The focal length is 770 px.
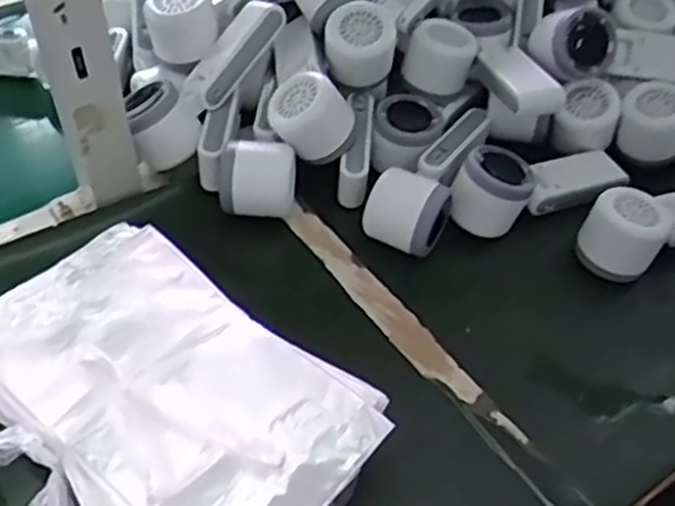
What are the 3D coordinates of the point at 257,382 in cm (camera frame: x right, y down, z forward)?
(-4.9, 7.9, 47.0)

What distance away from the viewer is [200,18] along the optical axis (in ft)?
2.104

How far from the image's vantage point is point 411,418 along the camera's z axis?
1.707 feet

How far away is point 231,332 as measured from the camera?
19.34 inches

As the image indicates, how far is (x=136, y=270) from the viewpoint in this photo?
1.642 ft

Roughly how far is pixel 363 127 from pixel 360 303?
15.8 centimetres

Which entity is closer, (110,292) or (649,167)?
(110,292)

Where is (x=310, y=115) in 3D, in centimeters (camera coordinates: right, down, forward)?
(-2.1, -10.9, 61.1)

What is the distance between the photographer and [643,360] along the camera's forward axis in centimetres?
57.2

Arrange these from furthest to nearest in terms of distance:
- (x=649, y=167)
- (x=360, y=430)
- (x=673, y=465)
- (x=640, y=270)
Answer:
1. (x=649, y=167)
2. (x=640, y=270)
3. (x=673, y=465)
4. (x=360, y=430)

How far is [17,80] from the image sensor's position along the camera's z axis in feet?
2.471

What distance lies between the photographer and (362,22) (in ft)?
2.060

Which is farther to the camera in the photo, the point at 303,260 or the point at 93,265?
the point at 303,260

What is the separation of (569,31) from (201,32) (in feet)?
0.982

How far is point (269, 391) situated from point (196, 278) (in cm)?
9.8

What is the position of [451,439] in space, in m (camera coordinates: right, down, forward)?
(0.076, 0.124, 0.512)

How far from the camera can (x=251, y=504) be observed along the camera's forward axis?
42.3cm

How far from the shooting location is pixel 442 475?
1.620ft

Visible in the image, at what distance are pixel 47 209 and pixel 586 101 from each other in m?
0.458

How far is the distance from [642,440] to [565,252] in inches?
6.63

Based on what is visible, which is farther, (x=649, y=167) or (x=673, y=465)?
(x=649, y=167)

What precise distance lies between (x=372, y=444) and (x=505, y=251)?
225 millimetres

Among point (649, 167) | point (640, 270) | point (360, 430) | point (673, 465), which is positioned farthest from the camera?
point (649, 167)
